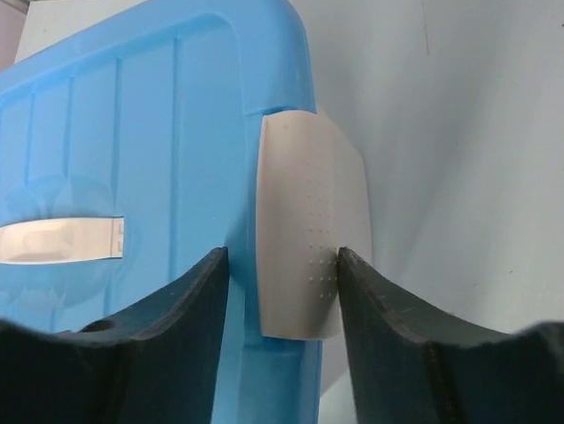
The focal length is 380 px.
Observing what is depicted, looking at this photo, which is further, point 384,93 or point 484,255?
point 384,93

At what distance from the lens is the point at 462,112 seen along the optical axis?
0.935 ft

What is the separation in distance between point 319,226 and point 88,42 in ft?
0.56

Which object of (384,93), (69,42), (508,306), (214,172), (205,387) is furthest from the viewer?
(384,93)

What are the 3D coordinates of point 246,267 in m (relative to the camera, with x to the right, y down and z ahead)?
(-0.013, 0.020, 0.138)

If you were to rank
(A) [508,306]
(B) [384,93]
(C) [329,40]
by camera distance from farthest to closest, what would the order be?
(C) [329,40] → (B) [384,93] → (A) [508,306]

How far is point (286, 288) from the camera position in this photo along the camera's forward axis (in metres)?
0.13

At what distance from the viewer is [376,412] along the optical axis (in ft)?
0.27

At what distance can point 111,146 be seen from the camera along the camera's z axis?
0.626 ft

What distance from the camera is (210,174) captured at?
15.6 centimetres

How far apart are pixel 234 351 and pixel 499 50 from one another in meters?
0.29

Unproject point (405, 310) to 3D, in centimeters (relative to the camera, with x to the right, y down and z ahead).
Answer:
(2.8, 2.2, 8.4)

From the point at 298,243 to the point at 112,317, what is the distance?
0.06 metres

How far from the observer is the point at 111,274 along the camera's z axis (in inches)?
7.06

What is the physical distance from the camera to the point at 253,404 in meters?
0.13

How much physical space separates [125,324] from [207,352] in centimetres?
3.2

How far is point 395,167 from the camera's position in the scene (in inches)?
11.99

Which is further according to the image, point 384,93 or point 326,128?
point 384,93

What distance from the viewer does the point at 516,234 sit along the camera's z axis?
0.844 feet

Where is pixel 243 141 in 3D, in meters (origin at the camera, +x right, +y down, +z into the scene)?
(-0.015, -0.028, 0.149)

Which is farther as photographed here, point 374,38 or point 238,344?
point 374,38

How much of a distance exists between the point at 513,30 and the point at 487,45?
0.02m

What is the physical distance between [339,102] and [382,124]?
0.154 feet
